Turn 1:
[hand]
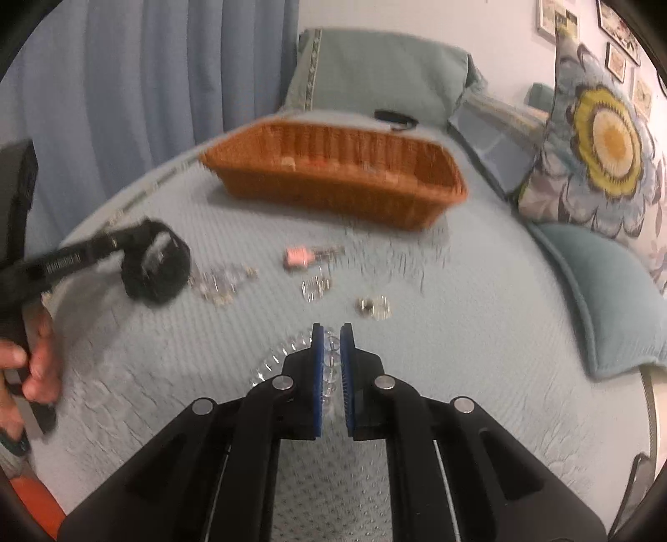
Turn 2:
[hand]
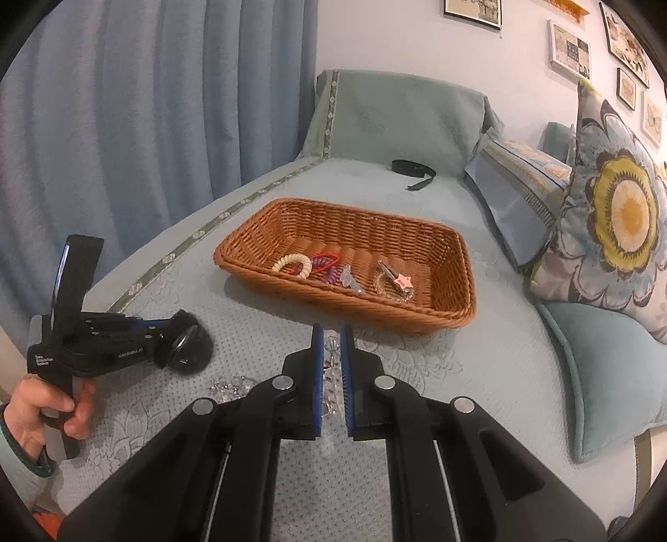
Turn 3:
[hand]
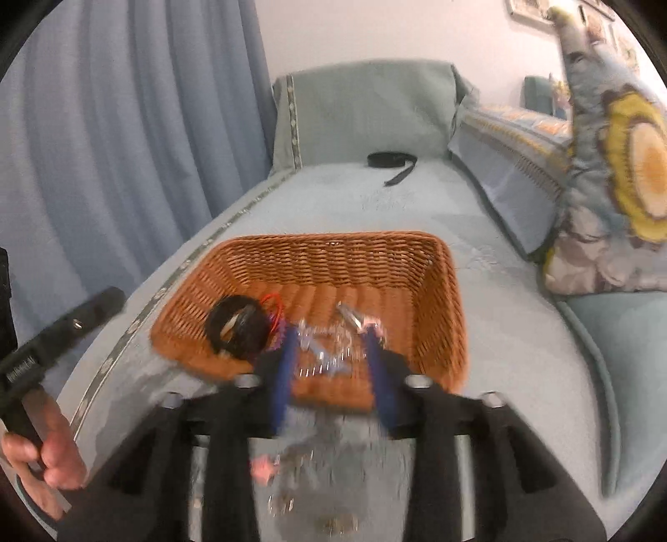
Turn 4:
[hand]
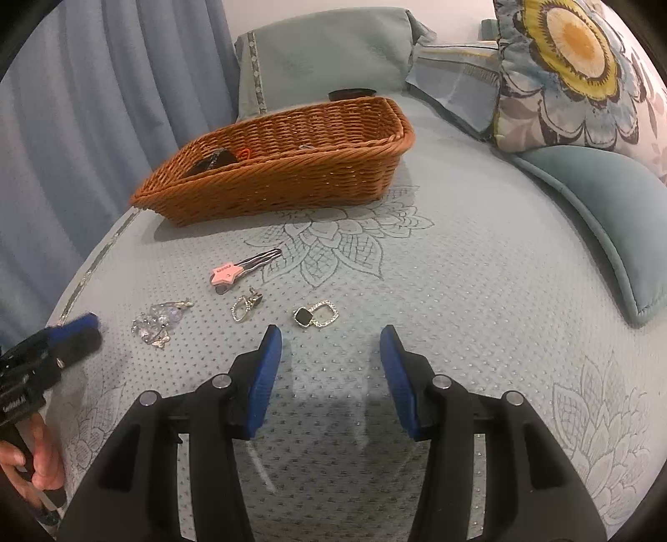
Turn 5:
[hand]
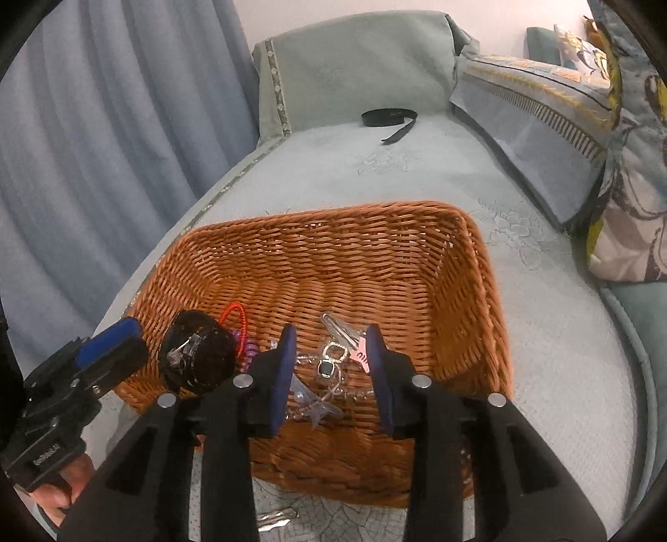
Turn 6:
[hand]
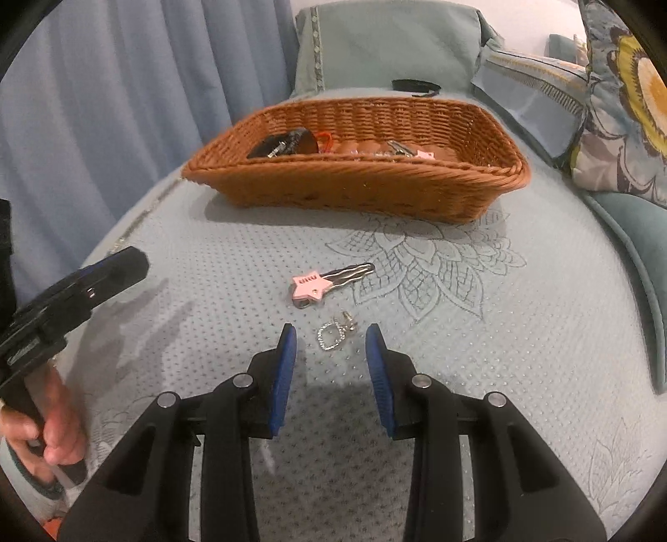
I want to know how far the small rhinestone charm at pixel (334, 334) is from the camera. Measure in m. It's 0.138m away.
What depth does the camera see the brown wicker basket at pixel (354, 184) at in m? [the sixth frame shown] It's roughly 0.170m from the lens.
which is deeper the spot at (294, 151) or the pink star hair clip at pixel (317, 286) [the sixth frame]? It's the spot at (294, 151).
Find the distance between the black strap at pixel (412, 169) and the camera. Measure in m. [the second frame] Roughly 0.910m.
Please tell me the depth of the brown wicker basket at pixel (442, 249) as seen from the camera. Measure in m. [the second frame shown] 0.345m, roughly.
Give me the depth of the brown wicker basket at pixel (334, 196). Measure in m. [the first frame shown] It's about 0.244m away.
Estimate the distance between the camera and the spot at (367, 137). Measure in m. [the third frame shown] Close to 0.912m.
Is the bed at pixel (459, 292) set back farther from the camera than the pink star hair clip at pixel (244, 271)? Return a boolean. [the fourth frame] False
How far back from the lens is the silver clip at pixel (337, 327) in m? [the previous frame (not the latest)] Its depth is about 0.169m.
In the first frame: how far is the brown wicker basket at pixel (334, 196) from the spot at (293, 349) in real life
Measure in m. Somewhere around 0.151m.
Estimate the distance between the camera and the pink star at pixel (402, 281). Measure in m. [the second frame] Around 0.297m.
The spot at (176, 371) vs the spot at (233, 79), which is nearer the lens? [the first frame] The spot at (176, 371), it seems.
